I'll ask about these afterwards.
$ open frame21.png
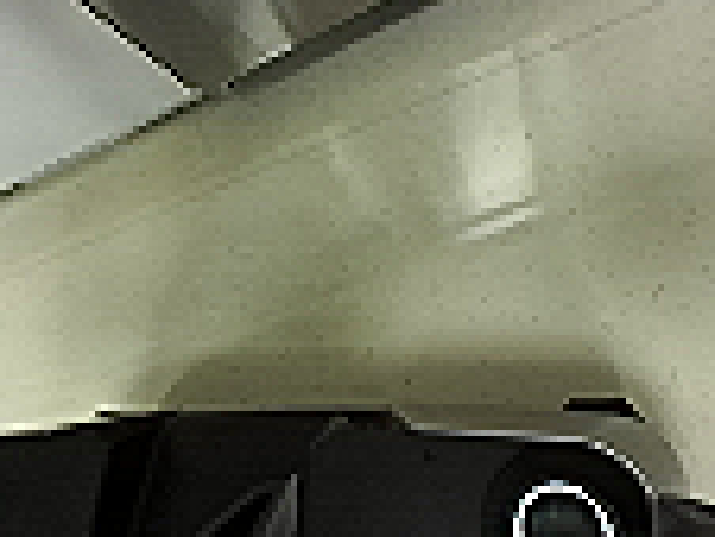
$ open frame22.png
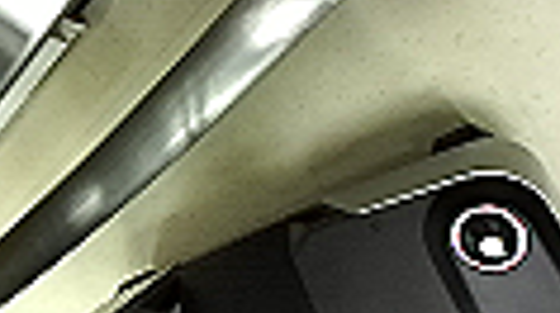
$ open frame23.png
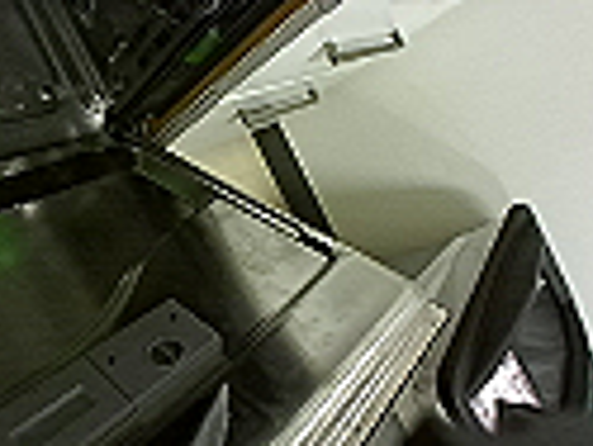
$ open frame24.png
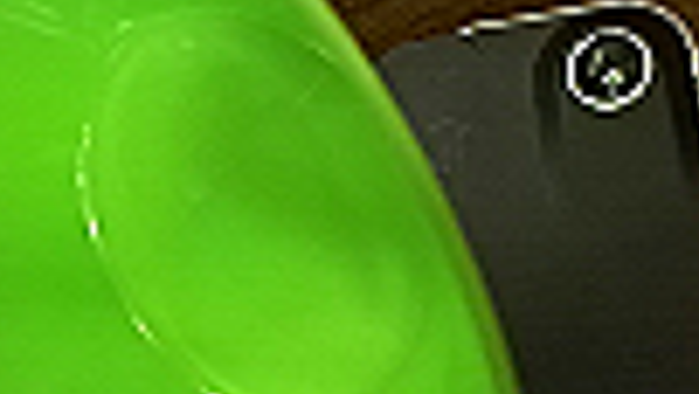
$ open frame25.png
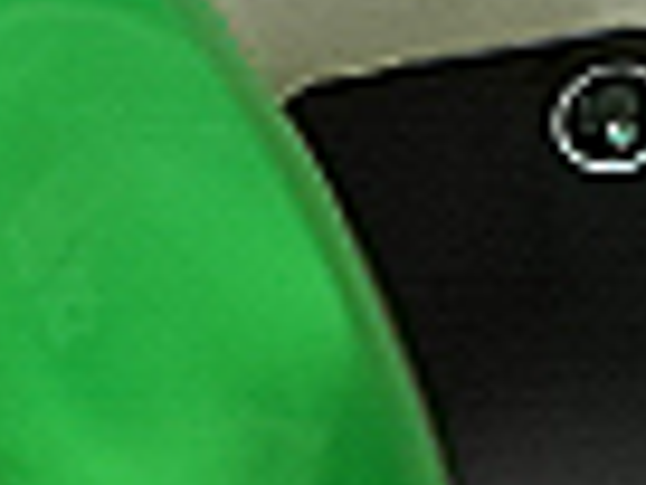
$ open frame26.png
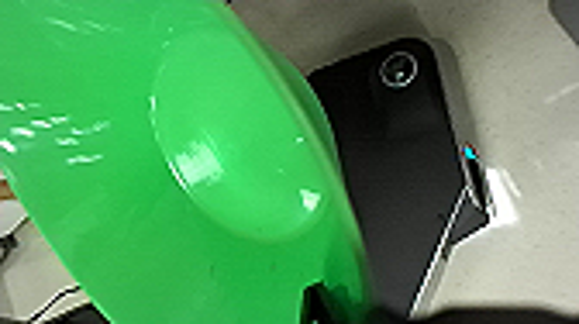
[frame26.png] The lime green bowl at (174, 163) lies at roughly 0.206 meters from the camera.
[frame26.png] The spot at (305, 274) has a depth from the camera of 0.168 meters.
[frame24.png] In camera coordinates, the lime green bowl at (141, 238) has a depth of 0.184 meters.
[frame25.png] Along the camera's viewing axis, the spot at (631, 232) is 0.432 meters out.
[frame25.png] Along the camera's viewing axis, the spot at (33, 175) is 0.176 meters out.
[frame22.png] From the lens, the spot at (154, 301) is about 0.535 meters away.
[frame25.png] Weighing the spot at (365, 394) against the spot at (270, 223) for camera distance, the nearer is the spot at (365, 394).
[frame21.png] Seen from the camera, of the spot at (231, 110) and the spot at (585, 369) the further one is the spot at (231, 110).
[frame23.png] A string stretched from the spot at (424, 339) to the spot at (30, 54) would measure 0.592 meters.
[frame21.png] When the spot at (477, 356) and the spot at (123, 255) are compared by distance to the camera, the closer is the spot at (477, 356).
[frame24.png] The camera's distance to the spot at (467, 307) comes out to 0.124 meters.
